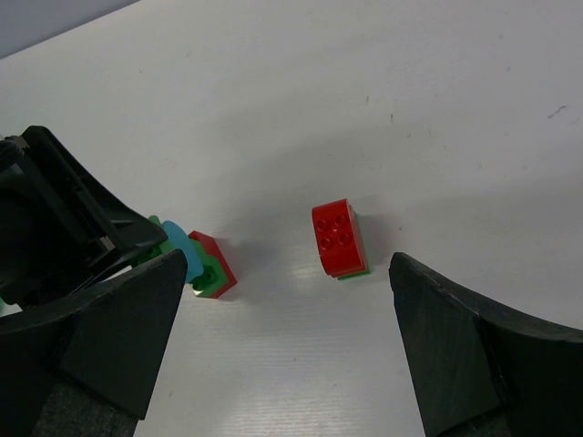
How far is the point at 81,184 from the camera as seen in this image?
22.1 cm

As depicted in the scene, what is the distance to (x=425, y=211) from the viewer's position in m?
0.346

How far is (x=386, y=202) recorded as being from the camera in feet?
1.185

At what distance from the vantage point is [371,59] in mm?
411

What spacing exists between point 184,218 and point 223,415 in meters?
0.221

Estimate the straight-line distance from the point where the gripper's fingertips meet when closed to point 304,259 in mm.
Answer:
225

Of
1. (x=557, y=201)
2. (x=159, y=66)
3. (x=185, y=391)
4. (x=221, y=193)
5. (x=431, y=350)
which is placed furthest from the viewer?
(x=159, y=66)

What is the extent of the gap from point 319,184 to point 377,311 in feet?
0.478

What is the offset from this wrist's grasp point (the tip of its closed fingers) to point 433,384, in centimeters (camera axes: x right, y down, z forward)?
(4.4, 3.0, -4.7)

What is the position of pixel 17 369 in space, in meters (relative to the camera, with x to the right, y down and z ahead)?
(-0.050, 0.027, 0.063)

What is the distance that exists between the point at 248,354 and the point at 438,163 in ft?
0.895

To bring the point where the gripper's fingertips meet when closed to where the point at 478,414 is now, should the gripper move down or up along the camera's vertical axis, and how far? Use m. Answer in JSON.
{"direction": "down", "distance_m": 0.024}

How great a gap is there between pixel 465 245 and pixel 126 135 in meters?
0.459

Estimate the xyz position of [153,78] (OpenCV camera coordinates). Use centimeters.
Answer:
(-21.2, -20.1, 51.7)

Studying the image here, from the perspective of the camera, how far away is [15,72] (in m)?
0.636

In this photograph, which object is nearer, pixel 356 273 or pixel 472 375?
pixel 472 375

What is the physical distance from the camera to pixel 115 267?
22.3 cm

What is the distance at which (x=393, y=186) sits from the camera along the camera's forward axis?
0.363 meters

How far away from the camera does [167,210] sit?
1.462 feet

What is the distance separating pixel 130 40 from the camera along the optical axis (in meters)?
0.557

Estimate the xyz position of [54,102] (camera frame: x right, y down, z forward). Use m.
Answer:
(-0.400, -0.187, 0.577)

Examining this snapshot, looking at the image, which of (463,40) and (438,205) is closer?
(438,205)

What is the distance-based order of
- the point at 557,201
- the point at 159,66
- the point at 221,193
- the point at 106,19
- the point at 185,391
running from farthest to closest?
the point at 106,19 → the point at 159,66 → the point at 221,193 → the point at 185,391 → the point at 557,201

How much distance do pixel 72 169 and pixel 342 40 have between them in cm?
33.9

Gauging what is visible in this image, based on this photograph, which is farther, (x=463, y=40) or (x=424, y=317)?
(x=463, y=40)

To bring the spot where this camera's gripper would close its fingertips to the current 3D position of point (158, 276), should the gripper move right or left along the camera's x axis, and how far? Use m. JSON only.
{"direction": "left", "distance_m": 0.043}

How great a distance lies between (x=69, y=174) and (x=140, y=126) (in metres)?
0.310
